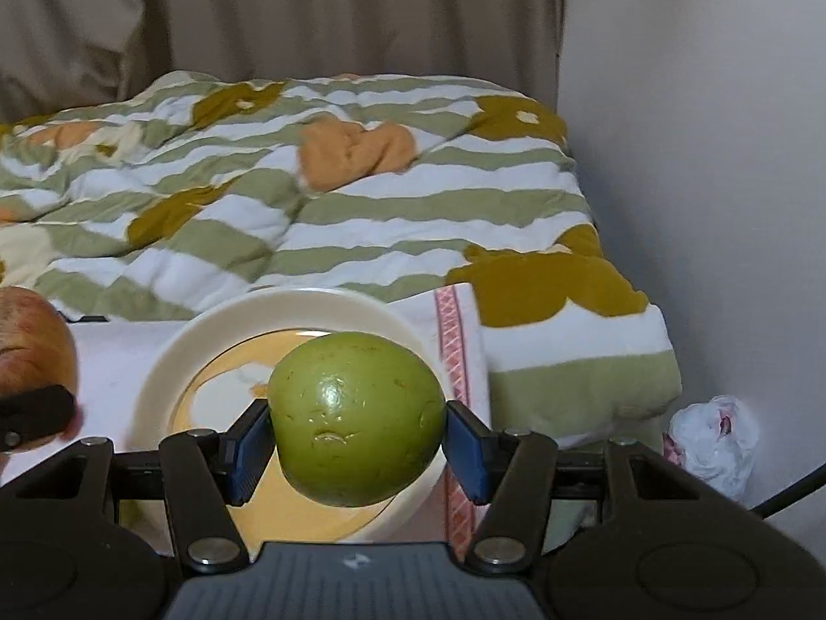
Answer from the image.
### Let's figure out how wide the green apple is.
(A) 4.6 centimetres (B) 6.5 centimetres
A

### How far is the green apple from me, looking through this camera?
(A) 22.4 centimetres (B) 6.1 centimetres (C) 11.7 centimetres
C

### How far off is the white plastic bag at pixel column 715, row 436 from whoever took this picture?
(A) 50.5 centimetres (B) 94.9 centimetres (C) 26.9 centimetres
A

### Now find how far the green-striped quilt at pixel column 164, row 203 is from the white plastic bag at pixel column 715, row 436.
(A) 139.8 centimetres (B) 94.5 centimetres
B

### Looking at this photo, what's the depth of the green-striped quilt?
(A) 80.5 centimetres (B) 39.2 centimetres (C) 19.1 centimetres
A

